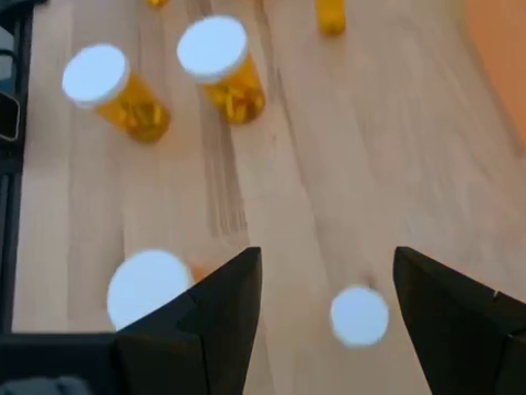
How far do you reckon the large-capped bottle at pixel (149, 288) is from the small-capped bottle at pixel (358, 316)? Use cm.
10.5 cm.
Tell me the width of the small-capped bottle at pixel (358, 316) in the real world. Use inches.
1.1 in.
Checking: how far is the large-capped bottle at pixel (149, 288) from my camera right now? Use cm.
17.9 cm.
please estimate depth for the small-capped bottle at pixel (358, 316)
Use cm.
16.7 cm.
